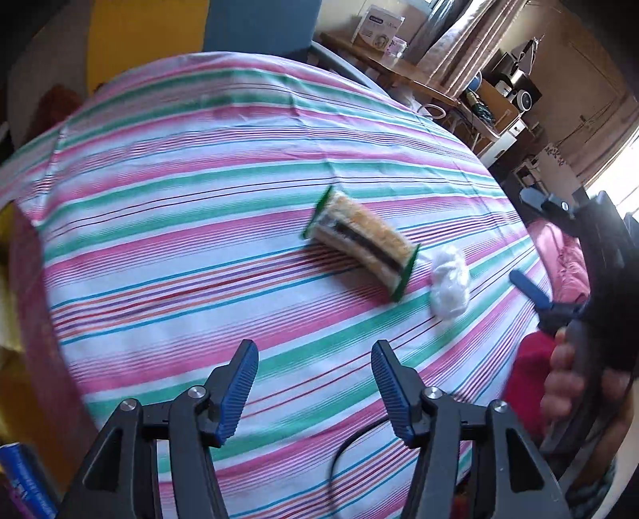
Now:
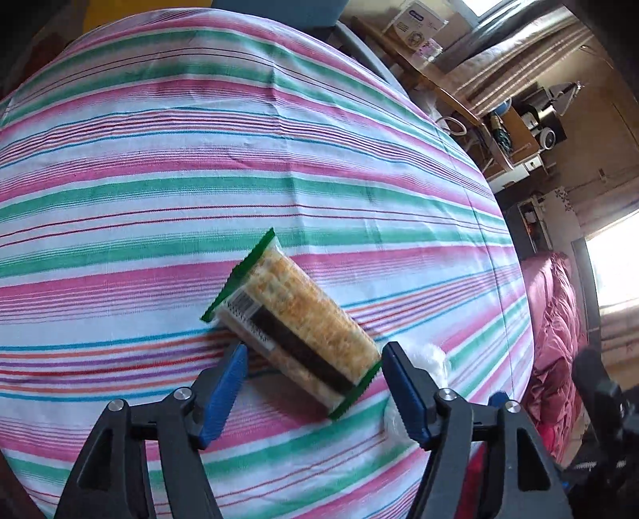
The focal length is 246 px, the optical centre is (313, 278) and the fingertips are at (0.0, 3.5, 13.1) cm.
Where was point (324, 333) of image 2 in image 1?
[377, 233]
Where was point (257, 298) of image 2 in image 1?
[334, 216]
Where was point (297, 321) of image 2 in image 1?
[361, 226]
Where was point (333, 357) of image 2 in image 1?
[386, 247]
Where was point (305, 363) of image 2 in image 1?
[370, 251]
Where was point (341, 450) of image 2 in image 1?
[409, 328]
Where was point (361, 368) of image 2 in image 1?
[405, 255]
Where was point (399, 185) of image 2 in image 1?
[398, 160]
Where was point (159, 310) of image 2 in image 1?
[266, 239]
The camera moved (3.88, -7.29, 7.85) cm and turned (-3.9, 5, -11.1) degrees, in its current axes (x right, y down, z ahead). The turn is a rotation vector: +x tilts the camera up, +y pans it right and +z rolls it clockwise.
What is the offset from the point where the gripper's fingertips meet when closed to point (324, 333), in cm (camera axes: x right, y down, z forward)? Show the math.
In image 1: (377, 233)
Lens distortion: small
Without the rotation = (377, 233) rotated by (3.9, -5, 11.1) degrees = (364, 228)
Shift in y = 228 − 333 = -105 px
Pixels from centre = 228 − 278 = -50 px
Depth = (focal length × move down − pixels from centre × move ahead) ÷ shift = (246 × (-7.29) − (-50) × 7.85) ÷ (-105) = (-1793.34 − (-392.5)) ÷ (-105) = -1400.84 ÷ (-105) = 13.3 cm
Right of the camera = (x − centre x) × depth ÷ focal length = (324 − 313) × 13.3 ÷ 246 = 0.6 cm
Down from the camera = (y − centre y) × depth ÷ focal length = (333 − 278) × 13.3 ÷ 246 = 3.0 cm
From the fingertips = (right, down, depth) − fingertips = (0.6, 3.0, 13.3) − (0.0, 3.5, 13.1) = (0.6, -0.5, 0.2) cm
Between the fingers? yes
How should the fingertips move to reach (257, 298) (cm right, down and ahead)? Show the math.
In image 1: (334, 216)
Lens distortion: small
Without the rotation = (334, 216) rotated by (3.9, -5, 11.1) degrees = (326, 202)
Shift in y = 202 − 298 = -96 px
Pixels from centre = 202 − 278 = -76 px
Depth = (focal length × move down − pixels from centre × move ahead) ÷ shift = (246 × (-7.29) − (-76) × 7.85) ÷ (-96) = (-1793.34 − (-596.6)) ÷ (-96) = -1196.74 ÷ (-96) = 12.5 cm
Right of the camera = (x − centre x) × depth ÷ focal length = (257 − 313) × 12.5 ÷ 246 = -2.8 cm
Down from the camera = (y − centre y) × depth ÷ focal length = (298 − 278) × 12.5 ÷ 246 = 1.0 cm
From the fingertips = (right, down, depth) − fingertips = (-2.8, 1.0, 12.5) − (0.0, 3.5, 13.1) = (-2.8, -2.5, -0.6) cm
Between the fingers? no
